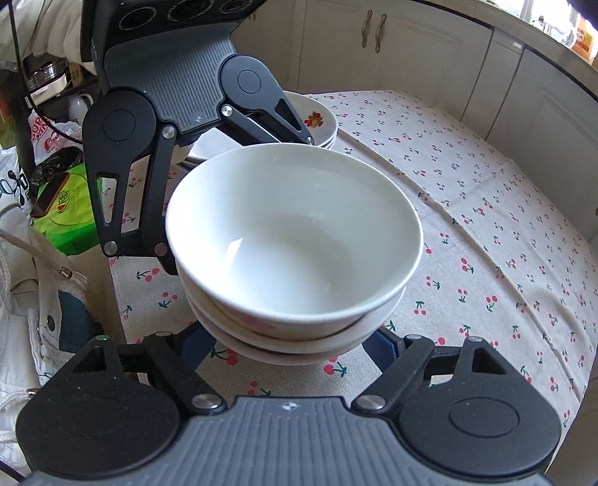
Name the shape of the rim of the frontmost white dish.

Round

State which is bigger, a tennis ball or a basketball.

A basketball

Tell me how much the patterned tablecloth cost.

The photo can't show what the tablecloth cost.

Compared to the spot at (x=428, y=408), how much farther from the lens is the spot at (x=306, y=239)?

About 10 centimetres

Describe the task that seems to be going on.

Picking up or stacking bowls

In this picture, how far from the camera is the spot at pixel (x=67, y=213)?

About 50 centimetres

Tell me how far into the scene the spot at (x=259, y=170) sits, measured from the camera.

About 14 centimetres

